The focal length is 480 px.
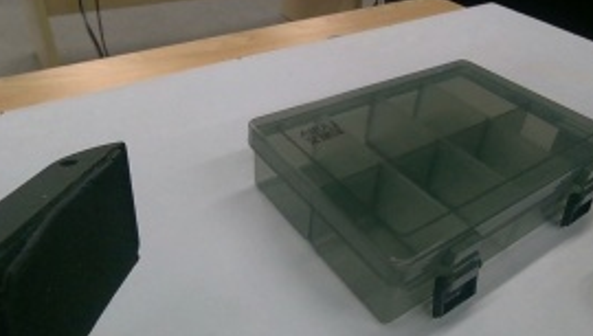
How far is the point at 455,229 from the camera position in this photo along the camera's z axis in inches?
8.61

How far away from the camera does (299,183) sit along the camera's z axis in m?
0.25

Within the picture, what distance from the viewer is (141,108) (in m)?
0.37

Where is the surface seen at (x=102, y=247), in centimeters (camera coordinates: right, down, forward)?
(-3.1, 1.3, 7.9)

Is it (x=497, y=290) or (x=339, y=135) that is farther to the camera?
(x=339, y=135)

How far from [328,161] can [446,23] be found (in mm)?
391

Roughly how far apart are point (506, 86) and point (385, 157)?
5.21 inches

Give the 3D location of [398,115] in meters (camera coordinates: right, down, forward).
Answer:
(0.067, -0.034, 0.306)

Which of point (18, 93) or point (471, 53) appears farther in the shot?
point (471, 53)

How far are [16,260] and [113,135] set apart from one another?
301mm

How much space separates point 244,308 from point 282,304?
18 millimetres

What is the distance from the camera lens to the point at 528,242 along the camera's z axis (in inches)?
10.91

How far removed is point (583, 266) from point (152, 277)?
23.6cm

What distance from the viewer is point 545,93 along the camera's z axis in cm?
43.4

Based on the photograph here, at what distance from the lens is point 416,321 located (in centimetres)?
23.1

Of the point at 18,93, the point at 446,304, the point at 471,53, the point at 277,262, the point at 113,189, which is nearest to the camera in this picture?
the point at 113,189

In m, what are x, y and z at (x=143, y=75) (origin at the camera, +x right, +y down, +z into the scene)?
(-0.146, -0.089, 0.459)

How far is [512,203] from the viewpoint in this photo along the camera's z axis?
0.23m

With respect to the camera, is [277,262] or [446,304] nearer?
[446,304]

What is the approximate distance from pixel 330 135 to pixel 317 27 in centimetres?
34.2

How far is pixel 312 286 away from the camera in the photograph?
0.806ft

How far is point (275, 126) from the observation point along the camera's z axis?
11.03 inches

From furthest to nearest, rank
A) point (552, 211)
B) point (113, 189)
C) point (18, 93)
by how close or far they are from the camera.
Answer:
point (18, 93) → point (552, 211) → point (113, 189)
